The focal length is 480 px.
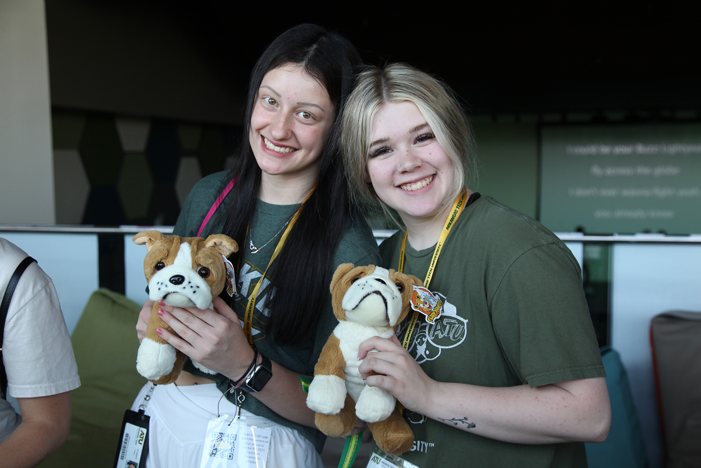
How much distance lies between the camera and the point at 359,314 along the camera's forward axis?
0.87 m

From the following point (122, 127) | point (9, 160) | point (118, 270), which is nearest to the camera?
point (9, 160)

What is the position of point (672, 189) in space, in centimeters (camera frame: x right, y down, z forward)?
(410, -57, 608)

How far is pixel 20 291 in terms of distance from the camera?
968mm

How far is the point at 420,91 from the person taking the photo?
1005 mm

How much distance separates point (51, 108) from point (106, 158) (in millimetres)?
757

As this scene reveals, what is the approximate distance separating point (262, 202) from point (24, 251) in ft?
1.77

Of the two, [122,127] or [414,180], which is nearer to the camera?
[414,180]

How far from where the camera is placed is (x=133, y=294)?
7.87 feet

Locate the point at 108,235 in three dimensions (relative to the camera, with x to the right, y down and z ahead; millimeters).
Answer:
(-1183, 5, 2330)

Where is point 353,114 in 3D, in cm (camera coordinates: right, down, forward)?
(1, -26, 106)

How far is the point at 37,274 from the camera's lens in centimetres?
101

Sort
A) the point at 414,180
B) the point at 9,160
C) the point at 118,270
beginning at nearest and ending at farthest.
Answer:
the point at 414,180
the point at 9,160
the point at 118,270

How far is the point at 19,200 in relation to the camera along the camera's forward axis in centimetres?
175

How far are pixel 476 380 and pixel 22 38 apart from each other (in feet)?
5.99

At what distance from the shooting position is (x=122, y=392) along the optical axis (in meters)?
2.24

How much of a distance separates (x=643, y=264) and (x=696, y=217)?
5176 mm

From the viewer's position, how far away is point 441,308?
3.10 ft

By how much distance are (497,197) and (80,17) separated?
5.28 meters

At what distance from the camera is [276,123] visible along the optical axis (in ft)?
3.65

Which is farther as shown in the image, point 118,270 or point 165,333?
point 118,270

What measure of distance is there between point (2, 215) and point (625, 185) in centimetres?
661

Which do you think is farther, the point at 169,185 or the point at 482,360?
the point at 169,185
